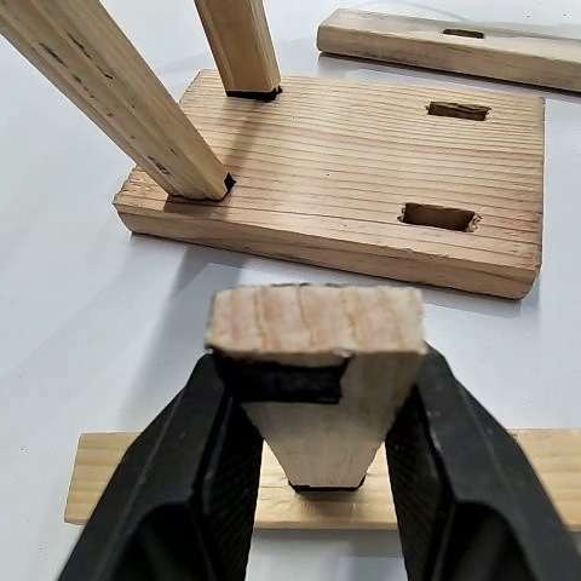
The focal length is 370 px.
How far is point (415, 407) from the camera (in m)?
0.066
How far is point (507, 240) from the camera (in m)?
0.167
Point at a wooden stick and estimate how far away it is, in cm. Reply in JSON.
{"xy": [73, 41], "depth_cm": 11.5}
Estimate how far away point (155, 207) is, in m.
0.190
